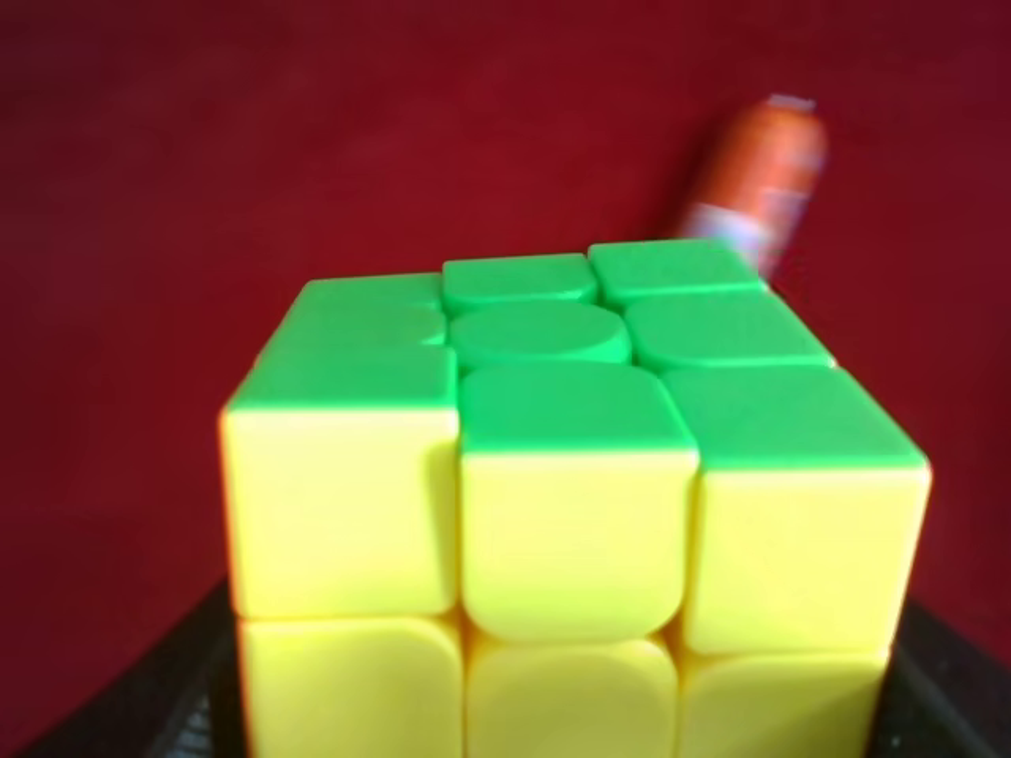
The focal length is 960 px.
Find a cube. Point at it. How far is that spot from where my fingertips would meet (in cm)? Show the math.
Where the fingertips would meet: at (540, 604), depth: about 12.0 cm
Cube: at (577, 450), depth: about 6.9 cm
Ahead = object depth - fingertip depth = 6.9 - 12.0 = -5.1 cm
Right of the fingertips: about 0.1 cm
Down from the fingertips: about -2.3 cm
Total distance = sqrt(ahead^2 + right^2 + down^2) = sqrt((-5.1)^2 + 0.1^2 + (-2.3)^2) = 5.6 cm
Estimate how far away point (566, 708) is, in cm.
7.8
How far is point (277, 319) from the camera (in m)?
0.301
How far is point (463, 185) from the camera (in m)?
0.322
